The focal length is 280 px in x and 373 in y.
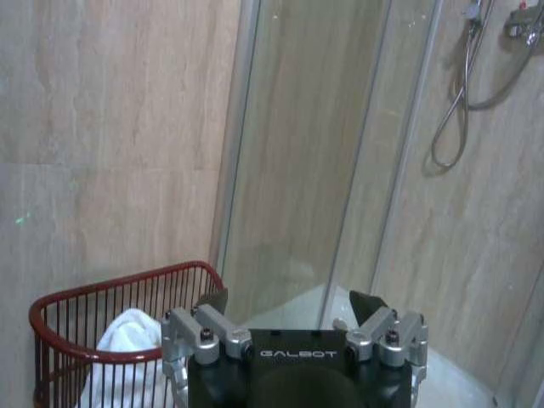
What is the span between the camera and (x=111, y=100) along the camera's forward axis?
0.561 meters

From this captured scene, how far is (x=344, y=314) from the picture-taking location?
1310 millimetres

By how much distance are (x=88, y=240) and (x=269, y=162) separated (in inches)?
20.16

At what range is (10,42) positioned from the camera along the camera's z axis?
1.452ft

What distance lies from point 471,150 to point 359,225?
0.507 metres

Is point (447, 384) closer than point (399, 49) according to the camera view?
Yes

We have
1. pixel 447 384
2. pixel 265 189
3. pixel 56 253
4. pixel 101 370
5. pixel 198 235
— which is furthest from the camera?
pixel 447 384

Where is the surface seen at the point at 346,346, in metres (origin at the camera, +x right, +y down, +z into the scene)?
(0.032, 0.049, 0.128)

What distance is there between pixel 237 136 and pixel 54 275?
1.567 ft

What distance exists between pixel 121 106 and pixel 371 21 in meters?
1.076

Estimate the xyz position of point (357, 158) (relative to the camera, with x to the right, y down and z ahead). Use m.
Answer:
(0.392, -0.172, 1.370)

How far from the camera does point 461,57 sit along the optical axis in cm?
112.0

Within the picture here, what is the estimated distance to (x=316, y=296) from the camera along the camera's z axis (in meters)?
1.339

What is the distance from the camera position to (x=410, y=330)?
13.2 centimetres

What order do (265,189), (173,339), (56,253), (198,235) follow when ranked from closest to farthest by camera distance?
(173,339), (56,253), (198,235), (265,189)

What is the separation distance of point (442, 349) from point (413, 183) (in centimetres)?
53.2

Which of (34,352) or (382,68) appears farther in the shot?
(382,68)

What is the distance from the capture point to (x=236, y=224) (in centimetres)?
83.7

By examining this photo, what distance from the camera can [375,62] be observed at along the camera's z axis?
1320mm

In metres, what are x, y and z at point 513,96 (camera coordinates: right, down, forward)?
(0.867, -0.299, 1.025)

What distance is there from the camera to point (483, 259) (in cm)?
106.3

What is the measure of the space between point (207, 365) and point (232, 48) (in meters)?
0.722
